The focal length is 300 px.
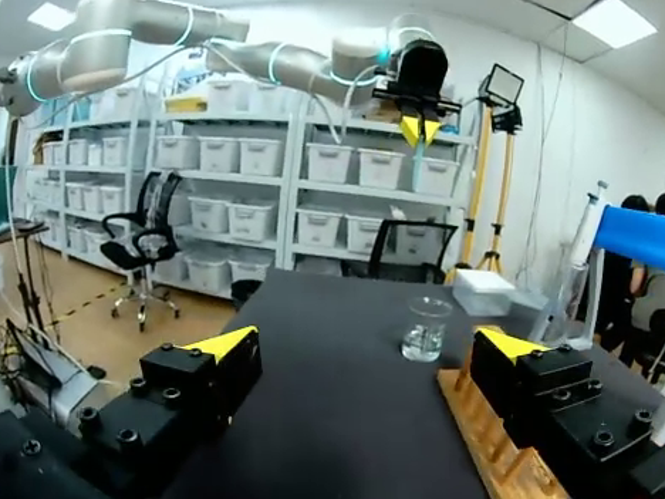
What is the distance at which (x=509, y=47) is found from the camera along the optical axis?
1.906 meters

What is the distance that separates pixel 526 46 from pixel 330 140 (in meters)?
2.100

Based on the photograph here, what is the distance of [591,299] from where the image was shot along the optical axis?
37.4 centimetres

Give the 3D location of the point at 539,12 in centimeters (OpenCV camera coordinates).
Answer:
(159.2, -188.5, 137.7)

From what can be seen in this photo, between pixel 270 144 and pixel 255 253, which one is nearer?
pixel 270 144

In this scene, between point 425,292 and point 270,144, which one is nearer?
point 425,292

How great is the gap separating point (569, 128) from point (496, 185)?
1.056 m

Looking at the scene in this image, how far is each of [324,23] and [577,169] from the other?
272.1cm

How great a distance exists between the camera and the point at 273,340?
43.9 centimetres

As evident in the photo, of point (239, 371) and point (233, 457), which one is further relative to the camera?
point (233, 457)

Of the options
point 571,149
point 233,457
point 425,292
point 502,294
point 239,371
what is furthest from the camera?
point 571,149

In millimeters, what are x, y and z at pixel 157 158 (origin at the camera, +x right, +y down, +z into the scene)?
(-1391, -667, 1976)

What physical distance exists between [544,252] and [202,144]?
9.856ft

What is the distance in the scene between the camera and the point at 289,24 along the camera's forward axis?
2.065m

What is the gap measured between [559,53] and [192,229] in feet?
12.020

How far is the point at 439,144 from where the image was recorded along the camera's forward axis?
2133mm

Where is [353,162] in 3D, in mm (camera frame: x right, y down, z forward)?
(129, -566, 1902)

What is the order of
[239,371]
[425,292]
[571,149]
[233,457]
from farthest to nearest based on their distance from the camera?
1. [571,149]
2. [425,292]
3. [233,457]
4. [239,371]

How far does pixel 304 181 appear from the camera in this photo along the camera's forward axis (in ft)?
6.091

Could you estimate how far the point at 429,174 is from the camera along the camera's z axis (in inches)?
69.76

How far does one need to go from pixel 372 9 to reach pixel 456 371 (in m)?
2.754

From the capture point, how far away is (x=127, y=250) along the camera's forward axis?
1511mm

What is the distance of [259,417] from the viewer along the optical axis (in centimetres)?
27.7
